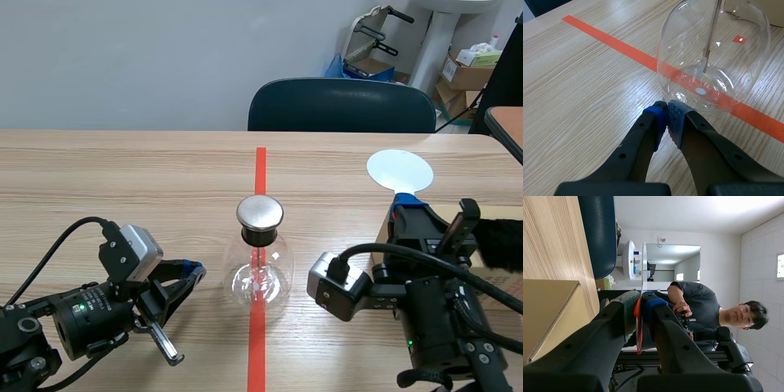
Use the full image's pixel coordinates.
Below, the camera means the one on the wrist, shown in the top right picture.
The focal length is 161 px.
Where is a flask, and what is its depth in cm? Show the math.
Location: (714, 61)
Edge pixels: (657, 58), (767, 58)
Size in pixels = 767 - 657 = 110 px
Real size ~ 14.4 cm
Distance from the camera = focal length * real size / size in pixels = 161 * 14.4 / 110 = 21.1 cm
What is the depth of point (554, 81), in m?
0.22
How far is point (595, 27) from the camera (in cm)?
29.5
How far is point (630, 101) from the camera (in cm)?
18.7
